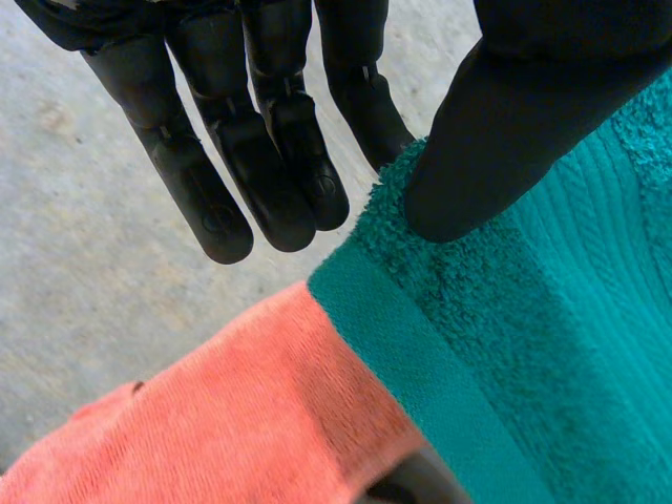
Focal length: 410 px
What depth would a depth sensor at the camera report for the orange cloth at pixel (211, 411)? Give it in centimeters. Answer: 19.5 cm
Which sits further from the lens, the point at (143, 316) or the point at (317, 418)? Answer: The point at (143, 316)
Where along the depth axis is the point at (145, 336), counting from the camera? Give it in centimeters. Answer: 51.3 cm
How far is the orange cloth at pixel (211, 411) from the point at (29, 205)? Give it in centimeters. Answer: 41.4 cm
depth of the point at (197, 360)
Give it in centimeters. Answer: 21.6 cm
Guess how far the point at (29, 205) is from the lens. Give it in centimeters. Answer: 46.2 cm
How far does the camera sit from the point at (395, 61)? Give it in centimeters. Answer: 57.0 cm
the camera and the point at (185, 101) less than 26 cm apart? Reply YES or NO. Answer: NO
